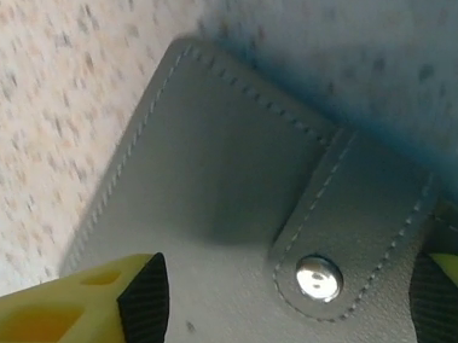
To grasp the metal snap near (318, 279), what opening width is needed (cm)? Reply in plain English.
Side to side, the width of the metal snap near (318, 279) is about 1.0 cm.

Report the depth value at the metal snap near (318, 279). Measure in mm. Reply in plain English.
Measured from the camera, the metal snap near (318, 279) is 95 mm away.

